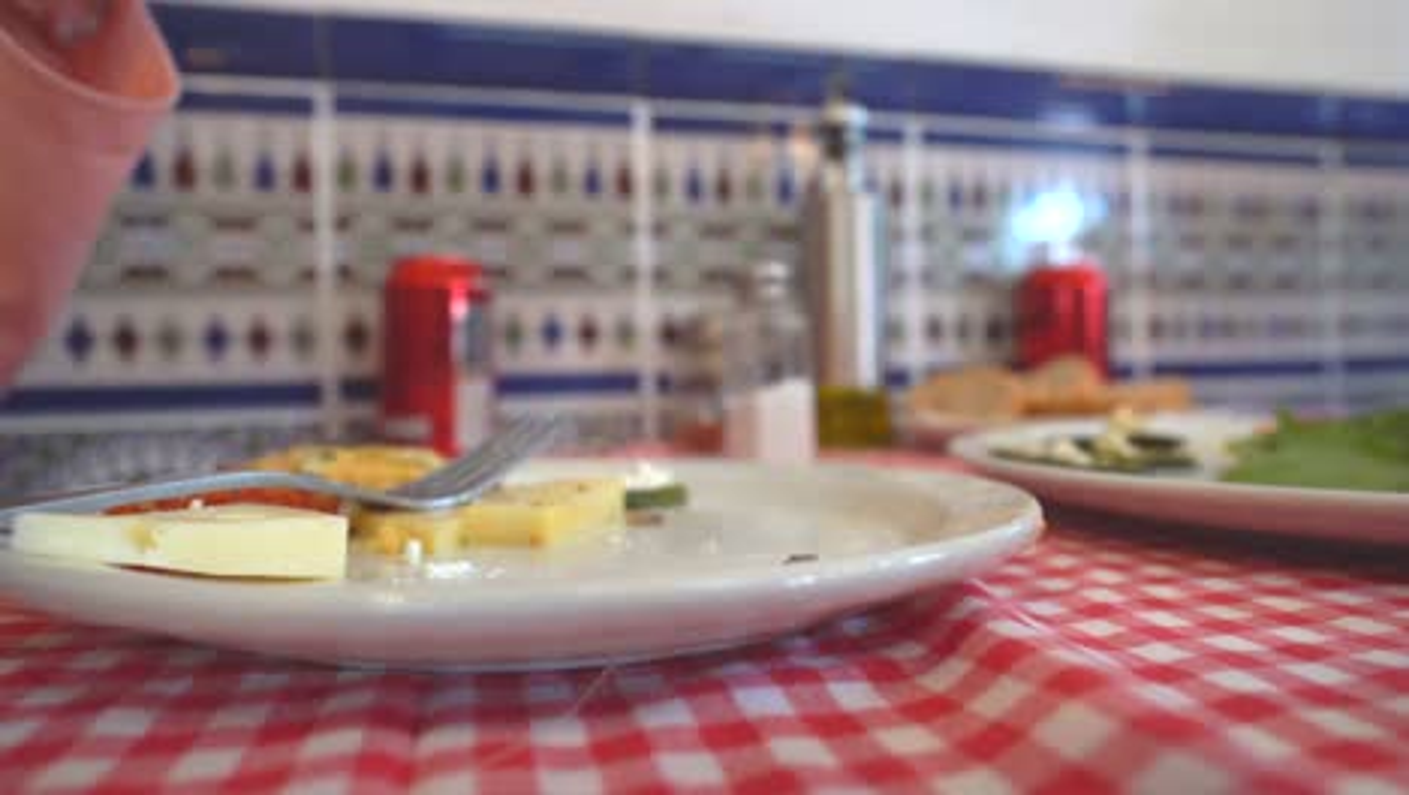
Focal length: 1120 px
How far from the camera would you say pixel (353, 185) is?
717 mm from the camera.
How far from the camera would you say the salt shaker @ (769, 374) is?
595 mm from the camera.
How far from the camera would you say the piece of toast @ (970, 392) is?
632 mm from the camera.
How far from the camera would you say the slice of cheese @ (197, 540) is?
262 mm from the camera.
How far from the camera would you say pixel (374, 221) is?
721 mm from the camera.
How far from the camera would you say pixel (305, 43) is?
683 mm from the camera.
